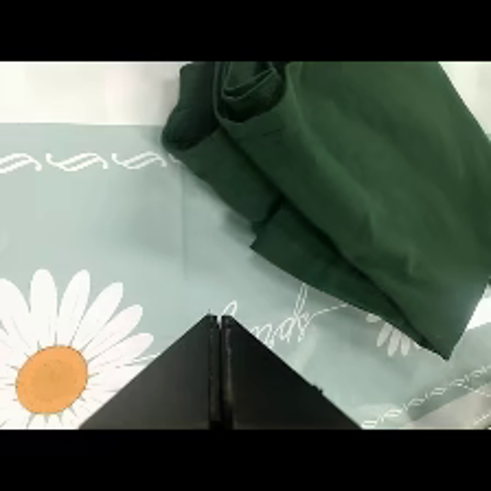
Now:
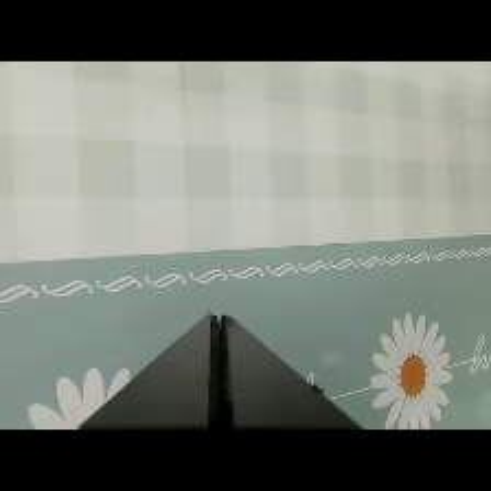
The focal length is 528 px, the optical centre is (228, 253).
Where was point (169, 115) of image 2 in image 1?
out of view
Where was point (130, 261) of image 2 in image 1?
[92, 132]
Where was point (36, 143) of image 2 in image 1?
out of view
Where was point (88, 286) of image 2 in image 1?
[35, 161]
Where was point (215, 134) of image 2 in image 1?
out of view
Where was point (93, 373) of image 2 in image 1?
[42, 275]
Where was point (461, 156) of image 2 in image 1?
out of view
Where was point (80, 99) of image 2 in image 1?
out of view
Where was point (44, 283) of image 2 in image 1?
out of view
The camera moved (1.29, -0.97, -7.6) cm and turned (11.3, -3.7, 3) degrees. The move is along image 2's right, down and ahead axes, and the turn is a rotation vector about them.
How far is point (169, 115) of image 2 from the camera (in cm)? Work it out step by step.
In image 1: out of view, so can't triangulate
Depth: about 37.3 cm
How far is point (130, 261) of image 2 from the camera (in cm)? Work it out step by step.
In image 1: (92, 132)
Lens distortion: small
Without the rotation = (92, 132) rotated by (-11.3, 3.7, -3) degrees = (127, 245)
Disparity in y = 245 - 261 = -16 px
Pixels from centre = 245 - 253 = -8 px
Depth = (focal length * move down - pixels from centre * move ahead) / disparity = (528 * (-0.97) - (-8) * (-7.6)) / (-16) = (-512.16 - 60.8) / (-16) = -572.96 / (-16) = 35.8 cm
